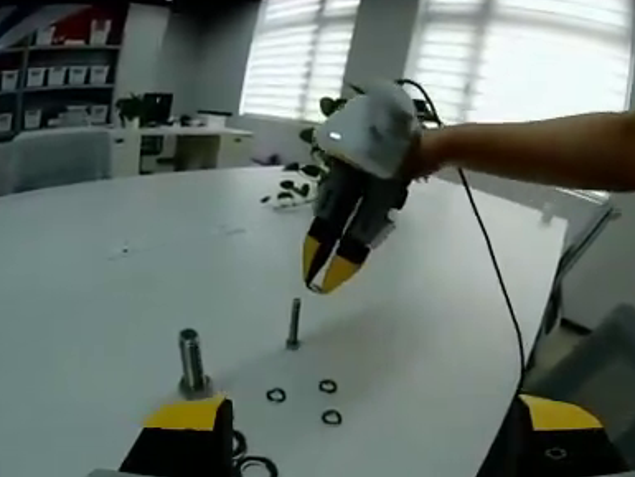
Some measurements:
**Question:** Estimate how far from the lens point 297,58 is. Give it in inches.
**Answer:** Around 138.3 inches.

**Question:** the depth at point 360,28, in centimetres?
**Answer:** Around 281.3 centimetres.

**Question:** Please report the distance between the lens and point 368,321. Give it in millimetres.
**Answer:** Around 461 millimetres.

